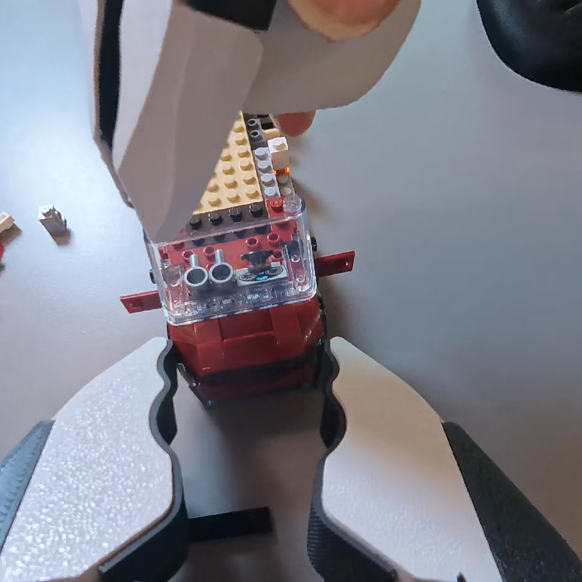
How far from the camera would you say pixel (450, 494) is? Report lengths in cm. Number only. 7.3
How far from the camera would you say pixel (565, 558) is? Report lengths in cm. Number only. 6.3
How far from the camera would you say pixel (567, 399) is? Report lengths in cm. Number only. 15.4
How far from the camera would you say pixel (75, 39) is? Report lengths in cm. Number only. 29.0
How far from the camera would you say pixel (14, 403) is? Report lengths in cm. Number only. 15.3
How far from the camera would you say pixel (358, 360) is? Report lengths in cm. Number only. 11.4
